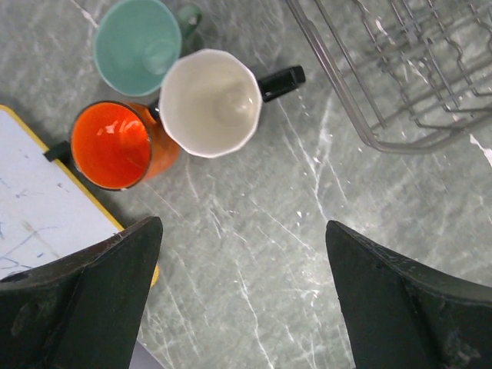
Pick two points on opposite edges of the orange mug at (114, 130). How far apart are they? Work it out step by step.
Physical span ≈ 9.4 cm
Opposite edges: (100, 102), (139, 181)
Apparent span = sqrt((139 - 100)^2 + (181 - 102)^2) = 88 px
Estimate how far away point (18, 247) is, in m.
0.34
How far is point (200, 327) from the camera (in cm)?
42.4
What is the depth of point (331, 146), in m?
0.34
